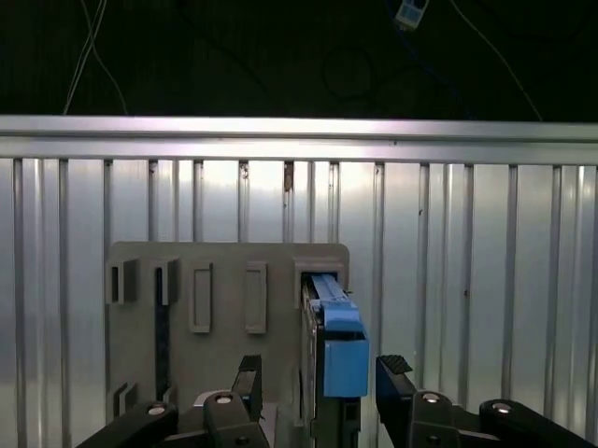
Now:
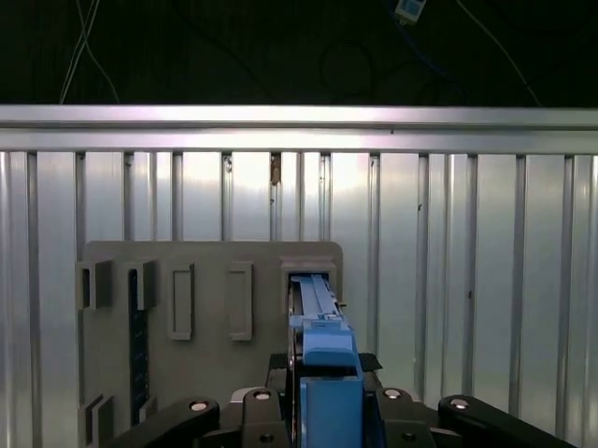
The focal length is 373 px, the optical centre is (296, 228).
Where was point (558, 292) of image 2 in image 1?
[546, 291]
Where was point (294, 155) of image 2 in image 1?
[306, 164]
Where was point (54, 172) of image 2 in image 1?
[84, 177]
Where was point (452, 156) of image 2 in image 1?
[451, 165]
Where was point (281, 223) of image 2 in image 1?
[293, 226]
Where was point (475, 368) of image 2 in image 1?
[470, 360]
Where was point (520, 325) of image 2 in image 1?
[512, 321]
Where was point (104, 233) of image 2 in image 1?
[129, 234]
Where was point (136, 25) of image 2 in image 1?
[143, 29]
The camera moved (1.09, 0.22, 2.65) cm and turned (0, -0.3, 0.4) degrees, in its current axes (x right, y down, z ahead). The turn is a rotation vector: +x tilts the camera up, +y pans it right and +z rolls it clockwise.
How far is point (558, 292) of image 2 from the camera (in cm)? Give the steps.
Match in image 1: (546, 291)
Lens distortion: small
Corrected for the turn = (546, 291) rotated by (0, 0.3, -0.4) degrees = (549, 289)
Disparity in x = 549 - 558 = -9 px, too small to triangulate
Estimated depth ≈ 30.2 cm
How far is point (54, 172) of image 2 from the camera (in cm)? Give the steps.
Match in image 1: (84, 177)
Lens distortion: small
Corrected for the turn = (84, 177) rotated by (0, 0.3, -0.4) degrees = (86, 179)
Disparity in x = 86 - 54 = 32 px
Pixels from centre = 86 - 296 = -210 px
Depth = (focal length × move right - pixels from centre × move ahead) / disparity = (373 × 1.09 - (-210) × 2.65) / 32 = (406.57 - (-556.5)) / 32 = 963.07 / 32 = 30.1 cm
